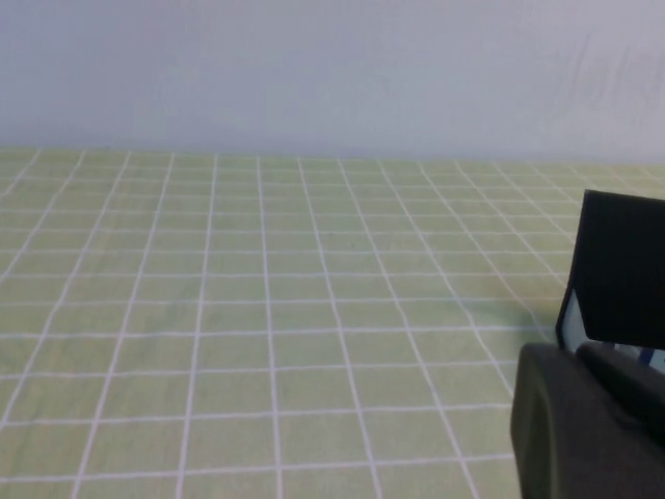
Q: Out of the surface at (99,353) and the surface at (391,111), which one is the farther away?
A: The surface at (391,111)
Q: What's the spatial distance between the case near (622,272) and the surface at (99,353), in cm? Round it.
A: 37 centimeters
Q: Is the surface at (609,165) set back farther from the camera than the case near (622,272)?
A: Yes
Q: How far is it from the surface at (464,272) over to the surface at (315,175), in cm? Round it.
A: 27 centimeters
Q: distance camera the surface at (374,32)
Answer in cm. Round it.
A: 74 centimeters
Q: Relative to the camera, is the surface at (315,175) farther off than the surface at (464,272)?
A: Yes
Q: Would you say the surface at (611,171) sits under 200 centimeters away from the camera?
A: Yes
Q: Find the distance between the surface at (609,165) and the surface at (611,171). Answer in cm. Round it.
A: 2 centimeters
